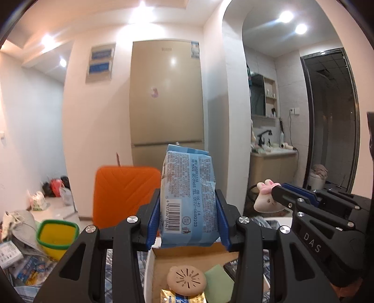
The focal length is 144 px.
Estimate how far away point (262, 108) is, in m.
1.618
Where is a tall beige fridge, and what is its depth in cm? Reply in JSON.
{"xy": [167, 98], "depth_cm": 91.5}
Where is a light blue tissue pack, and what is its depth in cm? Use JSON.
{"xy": [189, 194], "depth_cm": 10.4}
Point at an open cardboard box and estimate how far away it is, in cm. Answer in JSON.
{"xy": [187, 254], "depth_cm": 30.8}
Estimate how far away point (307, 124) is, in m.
1.335
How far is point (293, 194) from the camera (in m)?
0.112
